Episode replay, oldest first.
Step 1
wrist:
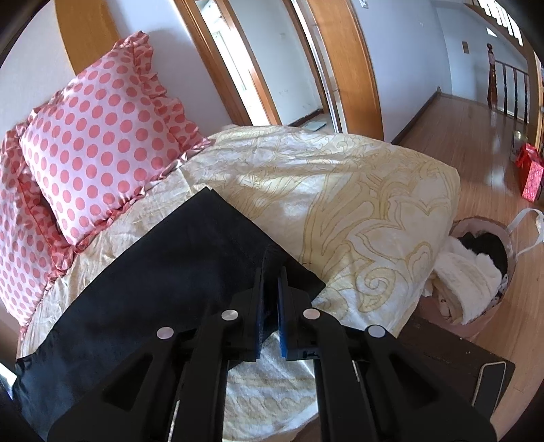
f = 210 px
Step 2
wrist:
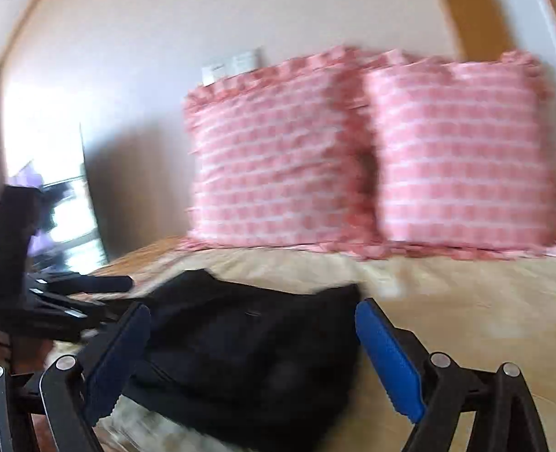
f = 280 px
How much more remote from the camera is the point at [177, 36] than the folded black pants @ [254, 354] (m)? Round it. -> ~0.49 m
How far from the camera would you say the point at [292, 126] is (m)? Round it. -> ~0.59 m
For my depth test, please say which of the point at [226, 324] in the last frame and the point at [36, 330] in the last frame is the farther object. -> the point at [226, 324] in the last frame
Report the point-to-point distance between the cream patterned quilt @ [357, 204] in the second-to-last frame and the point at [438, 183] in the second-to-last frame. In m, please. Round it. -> ~0.08 m
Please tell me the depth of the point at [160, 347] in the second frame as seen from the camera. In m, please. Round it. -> ~0.27 m
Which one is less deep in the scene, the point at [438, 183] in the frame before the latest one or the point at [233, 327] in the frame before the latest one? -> the point at [233, 327] in the frame before the latest one
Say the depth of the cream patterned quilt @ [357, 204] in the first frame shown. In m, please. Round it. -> ~0.15 m
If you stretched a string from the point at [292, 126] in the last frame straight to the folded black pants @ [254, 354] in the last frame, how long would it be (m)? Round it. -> ~0.48 m
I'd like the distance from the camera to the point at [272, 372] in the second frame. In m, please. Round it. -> ~0.22 m
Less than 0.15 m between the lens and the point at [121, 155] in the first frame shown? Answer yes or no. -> no
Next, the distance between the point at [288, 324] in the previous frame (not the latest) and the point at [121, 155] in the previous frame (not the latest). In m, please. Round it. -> ~0.43 m
